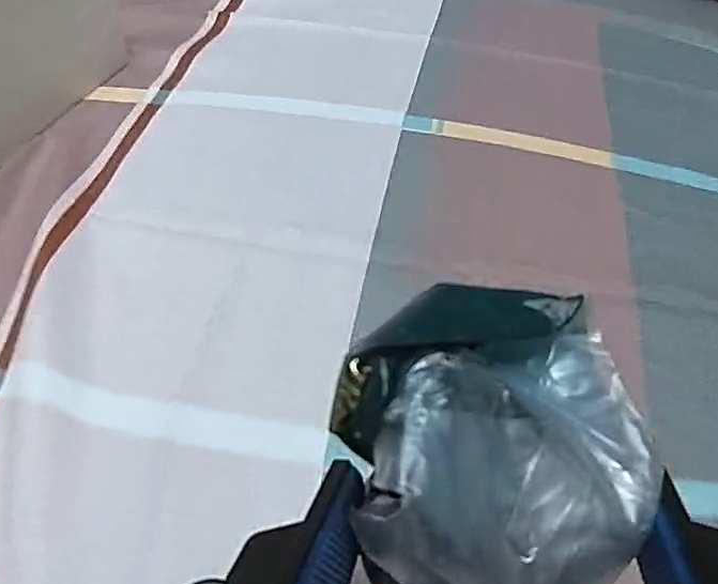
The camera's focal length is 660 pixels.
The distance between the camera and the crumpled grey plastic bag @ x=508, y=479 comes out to 8.4 cm.
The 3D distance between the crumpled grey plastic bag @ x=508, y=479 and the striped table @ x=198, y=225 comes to 25.2 cm.
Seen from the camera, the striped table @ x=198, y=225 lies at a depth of 31.0 cm.
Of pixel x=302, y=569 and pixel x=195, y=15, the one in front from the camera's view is pixel x=302, y=569.
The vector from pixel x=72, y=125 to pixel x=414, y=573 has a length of 36.1 cm.
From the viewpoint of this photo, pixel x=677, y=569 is 7.7 cm away.
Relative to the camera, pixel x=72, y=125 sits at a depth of 36.3 cm.
